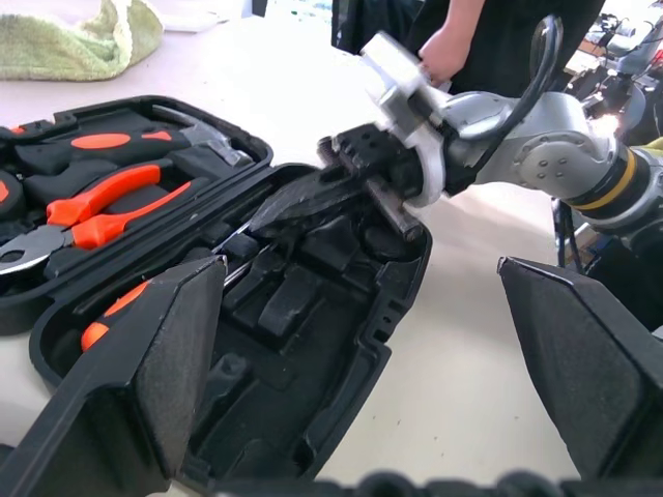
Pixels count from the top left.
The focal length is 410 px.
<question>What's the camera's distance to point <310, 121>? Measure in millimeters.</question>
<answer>431</answer>
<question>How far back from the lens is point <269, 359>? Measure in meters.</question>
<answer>0.207</answer>
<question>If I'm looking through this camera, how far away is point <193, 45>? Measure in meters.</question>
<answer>0.507</answer>
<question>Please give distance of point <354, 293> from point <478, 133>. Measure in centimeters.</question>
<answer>12.0</answer>
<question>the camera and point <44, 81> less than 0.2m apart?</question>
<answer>no</answer>
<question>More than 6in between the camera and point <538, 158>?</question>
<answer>yes</answer>
